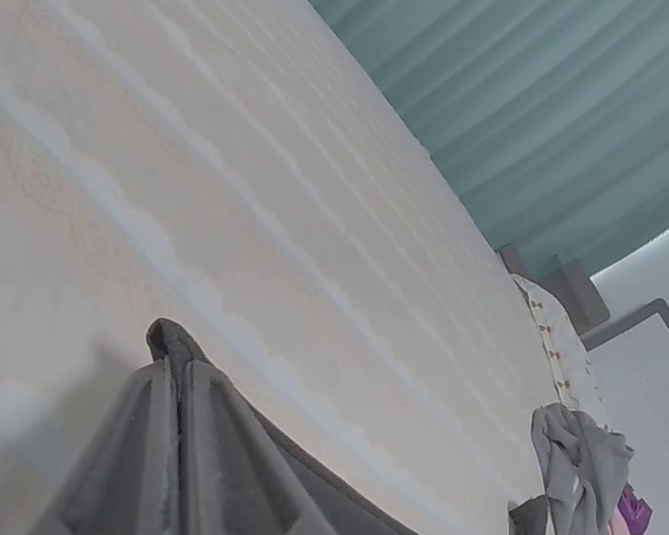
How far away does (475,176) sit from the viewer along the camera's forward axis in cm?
161.7

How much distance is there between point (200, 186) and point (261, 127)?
10.8cm

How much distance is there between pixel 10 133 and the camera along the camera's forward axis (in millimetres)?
106

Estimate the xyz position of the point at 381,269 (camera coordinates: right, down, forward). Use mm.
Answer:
(37, 2, 357)

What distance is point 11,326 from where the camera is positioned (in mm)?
91

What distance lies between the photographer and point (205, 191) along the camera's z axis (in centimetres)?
19.1

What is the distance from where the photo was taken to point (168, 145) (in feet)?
0.593

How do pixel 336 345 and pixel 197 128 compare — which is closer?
pixel 197 128

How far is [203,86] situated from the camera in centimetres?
23.6

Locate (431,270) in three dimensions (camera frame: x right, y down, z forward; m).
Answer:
(0.109, 0.005, 0.508)

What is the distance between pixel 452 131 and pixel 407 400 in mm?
1371

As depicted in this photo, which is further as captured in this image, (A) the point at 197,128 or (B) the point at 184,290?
(A) the point at 197,128

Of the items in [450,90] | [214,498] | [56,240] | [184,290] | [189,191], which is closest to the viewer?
[214,498]

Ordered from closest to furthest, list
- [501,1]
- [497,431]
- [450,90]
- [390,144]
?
[497,431]
[390,144]
[501,1]
[450,90]

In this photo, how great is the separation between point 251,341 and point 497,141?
5.114 ft

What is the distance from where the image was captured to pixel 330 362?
0.229 metres

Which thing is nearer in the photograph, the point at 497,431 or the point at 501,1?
the point at 497,431

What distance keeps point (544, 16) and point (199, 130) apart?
1.477 m

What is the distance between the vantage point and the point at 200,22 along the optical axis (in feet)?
0.915

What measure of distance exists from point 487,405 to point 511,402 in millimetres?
138

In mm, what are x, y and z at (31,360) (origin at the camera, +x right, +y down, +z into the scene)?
(-74, 28, 93)

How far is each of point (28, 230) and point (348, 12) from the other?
4.531 ft

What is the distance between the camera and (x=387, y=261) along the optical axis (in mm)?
380
